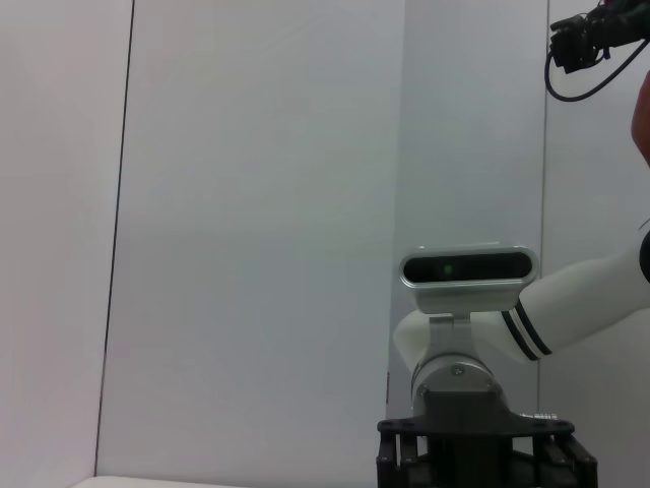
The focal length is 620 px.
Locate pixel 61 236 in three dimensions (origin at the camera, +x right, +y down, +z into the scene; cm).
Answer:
(-30.9, -1.3, 75.1)

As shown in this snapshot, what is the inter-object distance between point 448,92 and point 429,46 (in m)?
0.13

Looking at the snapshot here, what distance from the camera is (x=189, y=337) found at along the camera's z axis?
0.85m

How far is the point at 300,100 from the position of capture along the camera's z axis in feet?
2.88

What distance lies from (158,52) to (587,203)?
1014mm

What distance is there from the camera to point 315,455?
0.81 metres

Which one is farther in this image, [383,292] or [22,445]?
[383,292]

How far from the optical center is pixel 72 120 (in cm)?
76.8

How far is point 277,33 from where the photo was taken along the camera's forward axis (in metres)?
0.89

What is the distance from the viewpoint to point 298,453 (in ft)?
2.68

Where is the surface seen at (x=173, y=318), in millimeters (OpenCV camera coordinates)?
(-200, 99, 856)

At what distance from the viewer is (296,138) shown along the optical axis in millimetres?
872

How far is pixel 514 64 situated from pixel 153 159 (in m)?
0.99

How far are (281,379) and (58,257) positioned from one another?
0.32 meters

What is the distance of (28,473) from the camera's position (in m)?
0.70

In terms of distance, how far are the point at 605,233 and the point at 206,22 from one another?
1.00 meters

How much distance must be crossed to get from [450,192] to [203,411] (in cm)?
87.7

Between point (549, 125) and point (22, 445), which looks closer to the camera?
point (22, 445)

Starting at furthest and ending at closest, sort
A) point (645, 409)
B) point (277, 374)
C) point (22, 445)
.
point (645, 409)
point (277, 374)
point (22, 445)

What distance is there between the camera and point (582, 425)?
1457 millimetres

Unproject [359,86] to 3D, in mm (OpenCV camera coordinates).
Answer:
(57, -225, 872)

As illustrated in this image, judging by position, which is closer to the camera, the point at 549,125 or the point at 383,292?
the point at 383,292

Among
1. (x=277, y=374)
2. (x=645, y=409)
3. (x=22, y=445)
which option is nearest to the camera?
(x=22, y=445)
